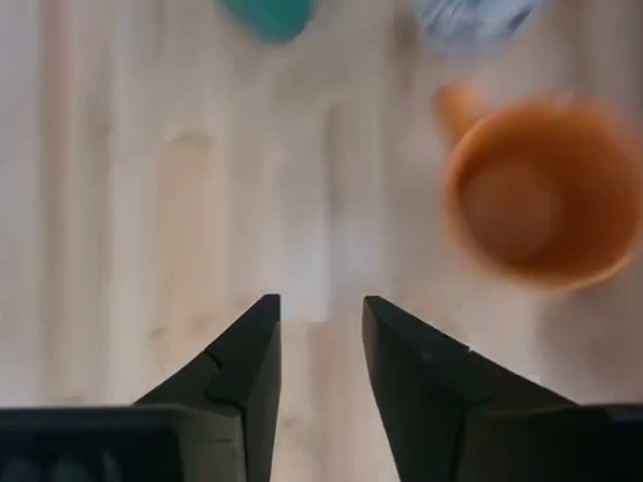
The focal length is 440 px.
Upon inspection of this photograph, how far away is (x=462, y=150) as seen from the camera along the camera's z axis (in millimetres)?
207

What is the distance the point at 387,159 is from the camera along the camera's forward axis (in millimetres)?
309

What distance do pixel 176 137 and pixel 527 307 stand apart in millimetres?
281

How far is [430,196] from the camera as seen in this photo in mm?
303

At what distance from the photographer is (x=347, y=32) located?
1.048 ft

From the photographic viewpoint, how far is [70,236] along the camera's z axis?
1.148 ft

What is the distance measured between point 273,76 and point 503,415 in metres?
0.314

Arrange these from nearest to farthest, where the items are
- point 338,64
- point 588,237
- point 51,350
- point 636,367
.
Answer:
point 588,237, point 636,367, point 338,64, point 51,350

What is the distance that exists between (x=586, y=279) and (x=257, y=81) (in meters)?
0.252

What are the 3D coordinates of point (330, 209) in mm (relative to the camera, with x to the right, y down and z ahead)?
(6, -23, 314)

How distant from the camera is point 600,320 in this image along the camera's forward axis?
0.281 m

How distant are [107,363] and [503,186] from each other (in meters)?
0.321

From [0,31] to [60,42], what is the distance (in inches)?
2.72

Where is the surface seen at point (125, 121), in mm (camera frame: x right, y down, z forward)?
(-162, -99, 347)

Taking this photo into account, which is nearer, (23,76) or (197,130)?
(197,130)

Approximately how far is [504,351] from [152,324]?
0.833 ft

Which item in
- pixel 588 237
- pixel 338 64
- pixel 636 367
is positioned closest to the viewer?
pixel 588 237

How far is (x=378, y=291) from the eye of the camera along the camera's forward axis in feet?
1.001

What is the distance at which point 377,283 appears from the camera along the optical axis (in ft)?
1.002

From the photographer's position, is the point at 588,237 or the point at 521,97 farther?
the point at 521,97

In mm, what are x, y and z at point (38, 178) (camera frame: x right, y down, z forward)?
(-245, -54, 359)

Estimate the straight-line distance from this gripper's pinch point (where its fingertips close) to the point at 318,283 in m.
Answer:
0.203

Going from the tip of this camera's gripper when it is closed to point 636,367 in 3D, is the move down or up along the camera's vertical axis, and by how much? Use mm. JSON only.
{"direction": "down", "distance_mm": 59}

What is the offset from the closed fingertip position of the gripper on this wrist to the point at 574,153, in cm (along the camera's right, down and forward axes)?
(12.6, -6.3, 12.2)

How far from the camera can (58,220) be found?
35.3cm

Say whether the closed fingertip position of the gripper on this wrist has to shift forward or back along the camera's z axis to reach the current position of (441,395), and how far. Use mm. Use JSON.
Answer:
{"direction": "back", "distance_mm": 41}
